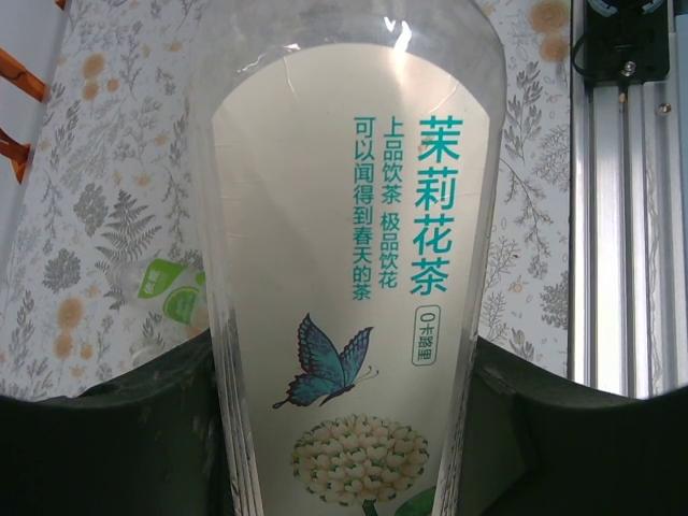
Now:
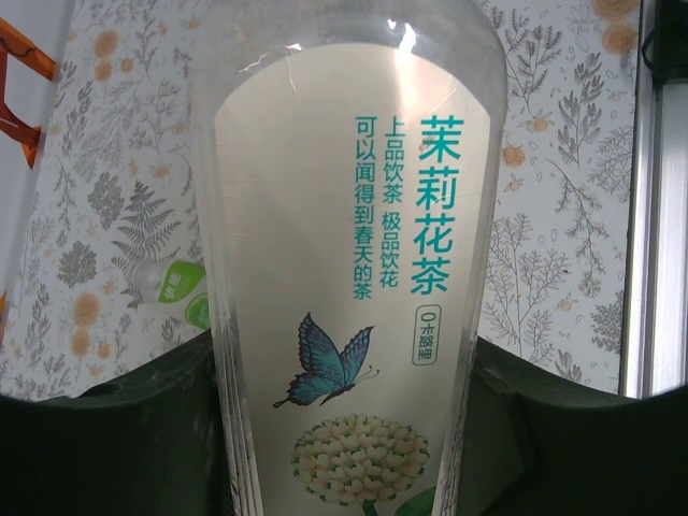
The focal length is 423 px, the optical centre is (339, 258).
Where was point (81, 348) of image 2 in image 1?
[64, 351]
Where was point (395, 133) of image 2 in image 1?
moved
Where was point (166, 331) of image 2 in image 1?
[146, 330]
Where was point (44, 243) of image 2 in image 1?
[30, 251]
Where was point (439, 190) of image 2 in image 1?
moved
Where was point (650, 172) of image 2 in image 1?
[587, 164]
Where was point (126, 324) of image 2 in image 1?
[108, 325]
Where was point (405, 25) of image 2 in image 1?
moved
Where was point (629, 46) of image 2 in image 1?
[562, 55]
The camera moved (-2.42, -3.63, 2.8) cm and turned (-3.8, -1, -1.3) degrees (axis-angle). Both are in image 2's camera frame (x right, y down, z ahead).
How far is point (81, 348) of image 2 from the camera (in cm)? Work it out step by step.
In image 1: (64, 351)
Lens distortion: small
Corrected for the turn = (64, 351) rotated by (3.8, 1, 1.3) degrees = (76, 315)
Parallax in y = 315 - 348 = -33 px
Pixels from centre = 315 - 258 = 57 px
Depth = (focal length × move down - pixels from centre × move ahead) / parallax = (423 × (-3.63) - 57 × 2.8) / (-33) = (-1535.49 - 159.6) / (-33) = -1695.09 / (-33) = 51.4 cm
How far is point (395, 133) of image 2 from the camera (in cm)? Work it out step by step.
In image 1: it moved, so can't triangulate
Estimated depth ≈ 6.6 cm
